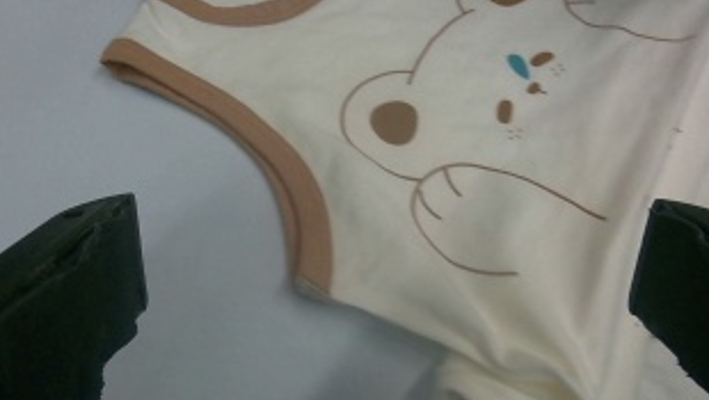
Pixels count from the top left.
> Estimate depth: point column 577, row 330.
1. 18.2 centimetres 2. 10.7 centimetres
1. 18.2 centimetres
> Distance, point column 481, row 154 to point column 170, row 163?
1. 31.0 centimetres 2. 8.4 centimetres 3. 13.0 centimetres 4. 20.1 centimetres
3. 13.0 centimetres
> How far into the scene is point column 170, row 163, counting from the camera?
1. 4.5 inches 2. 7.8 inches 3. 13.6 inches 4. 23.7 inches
2. 7.8 inches
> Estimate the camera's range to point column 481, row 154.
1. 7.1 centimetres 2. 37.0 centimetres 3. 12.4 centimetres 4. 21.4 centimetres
4. 21.4 centimetres
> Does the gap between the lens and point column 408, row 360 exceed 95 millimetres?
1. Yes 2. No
1. Yes
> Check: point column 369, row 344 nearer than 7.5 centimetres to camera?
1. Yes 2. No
2. No
